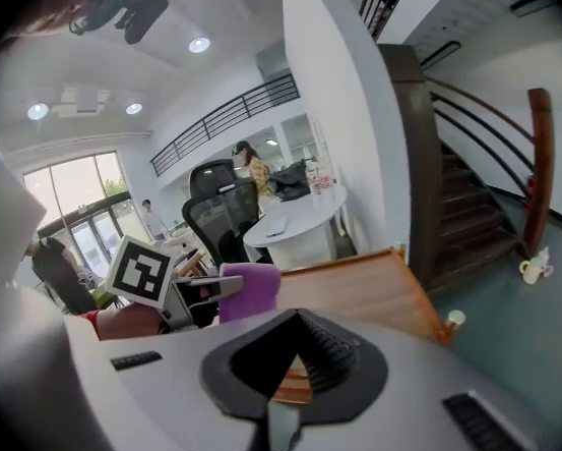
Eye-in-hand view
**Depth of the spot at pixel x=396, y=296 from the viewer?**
24.3 centimetres

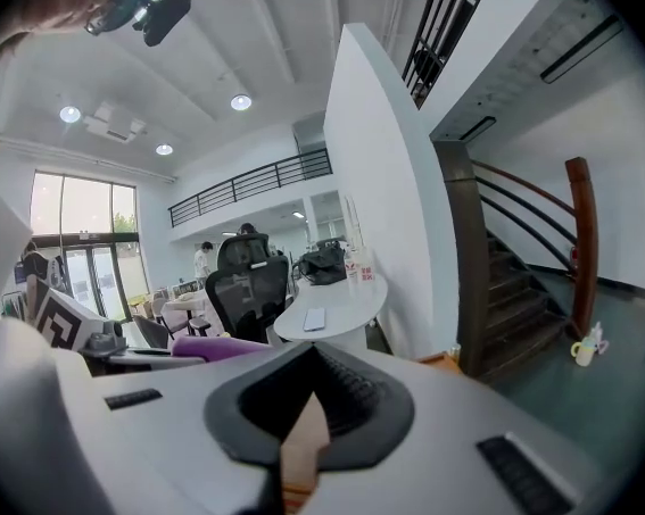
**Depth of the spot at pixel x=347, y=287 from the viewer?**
95.2 centimetres

